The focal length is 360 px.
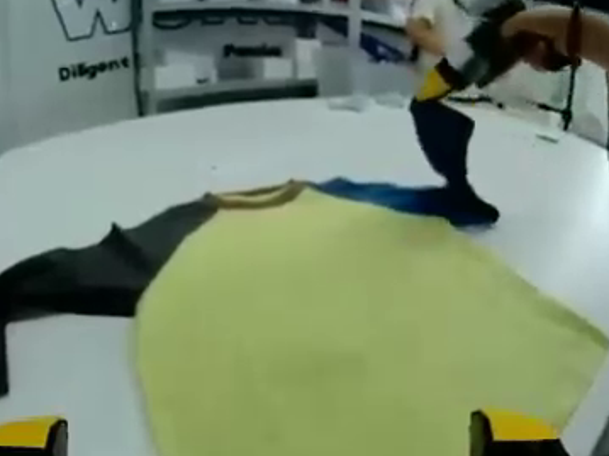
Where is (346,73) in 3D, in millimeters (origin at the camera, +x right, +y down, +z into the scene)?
(258, -885, 1930)

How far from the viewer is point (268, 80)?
2318 mm

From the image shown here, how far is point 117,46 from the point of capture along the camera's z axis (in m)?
2.097

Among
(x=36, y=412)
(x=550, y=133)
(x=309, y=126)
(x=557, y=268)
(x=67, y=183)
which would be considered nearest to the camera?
(x=36, y=412)

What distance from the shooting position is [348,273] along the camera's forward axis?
1.052 feet

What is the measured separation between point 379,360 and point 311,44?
2.563 meters

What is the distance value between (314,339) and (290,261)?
99 millimetres

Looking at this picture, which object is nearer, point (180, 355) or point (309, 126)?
point (180, 355)

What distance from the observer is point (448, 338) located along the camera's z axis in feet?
0.833

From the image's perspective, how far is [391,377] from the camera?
220 millimetres

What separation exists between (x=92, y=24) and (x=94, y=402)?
8.806ft

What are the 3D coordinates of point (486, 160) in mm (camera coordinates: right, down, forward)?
(406, -155, 723)

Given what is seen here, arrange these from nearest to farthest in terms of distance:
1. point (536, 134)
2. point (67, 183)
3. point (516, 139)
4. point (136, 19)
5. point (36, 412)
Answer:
point (36, 412) → point (67, 183) → point (516, 139) → point (536, 134) → point (136, 19)

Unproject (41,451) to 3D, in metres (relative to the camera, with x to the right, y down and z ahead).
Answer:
(-0.068, 0.058, 0.062)

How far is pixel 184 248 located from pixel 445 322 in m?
0.251

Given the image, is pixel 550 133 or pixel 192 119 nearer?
pixel 192 119

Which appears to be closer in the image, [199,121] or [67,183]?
[67,183]

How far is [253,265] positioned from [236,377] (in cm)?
12.6

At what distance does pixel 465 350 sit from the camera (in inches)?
9.54

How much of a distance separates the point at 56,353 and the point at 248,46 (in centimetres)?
293.1

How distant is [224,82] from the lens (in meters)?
2.132

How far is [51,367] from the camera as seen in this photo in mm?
200

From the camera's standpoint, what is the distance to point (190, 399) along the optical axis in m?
0.195
